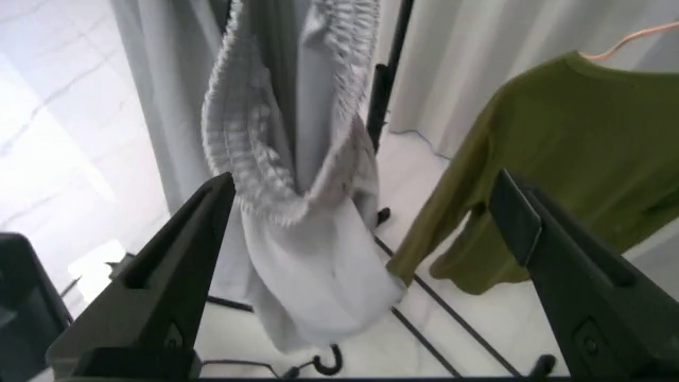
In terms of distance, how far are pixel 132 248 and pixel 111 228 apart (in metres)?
0.123

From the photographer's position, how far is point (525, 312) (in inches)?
45.14

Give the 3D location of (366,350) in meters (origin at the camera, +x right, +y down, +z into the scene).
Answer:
(0.094, 0.497, 1.058)

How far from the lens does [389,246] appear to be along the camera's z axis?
1.258 meters

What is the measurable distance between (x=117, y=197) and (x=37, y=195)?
11.29 inches

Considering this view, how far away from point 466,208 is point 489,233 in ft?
0.341

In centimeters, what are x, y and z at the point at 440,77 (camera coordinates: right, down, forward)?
(41.5, -45.0, 135.4)

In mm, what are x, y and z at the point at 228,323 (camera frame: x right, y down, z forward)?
(-337, 413, 1063)

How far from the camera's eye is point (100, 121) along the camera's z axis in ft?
4.823

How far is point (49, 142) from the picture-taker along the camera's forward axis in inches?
54.44

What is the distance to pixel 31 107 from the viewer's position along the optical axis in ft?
4.862

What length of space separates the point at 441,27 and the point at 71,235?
149.5 cm

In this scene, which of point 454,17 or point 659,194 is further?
point 454,17

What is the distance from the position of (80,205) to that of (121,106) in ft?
1.716

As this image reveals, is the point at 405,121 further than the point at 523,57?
Yes

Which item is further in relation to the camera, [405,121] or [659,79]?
[405,121]

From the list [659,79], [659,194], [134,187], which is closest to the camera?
[659,79]

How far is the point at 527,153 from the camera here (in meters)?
0.449

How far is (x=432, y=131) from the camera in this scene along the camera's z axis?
151.9 cm

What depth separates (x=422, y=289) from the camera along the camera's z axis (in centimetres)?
117.8

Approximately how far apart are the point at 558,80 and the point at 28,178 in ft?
5.547

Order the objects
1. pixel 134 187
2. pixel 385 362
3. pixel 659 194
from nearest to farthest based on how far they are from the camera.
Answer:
pixel 659 194, pixel 385 362, pixel 134 187

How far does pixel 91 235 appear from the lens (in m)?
1.179
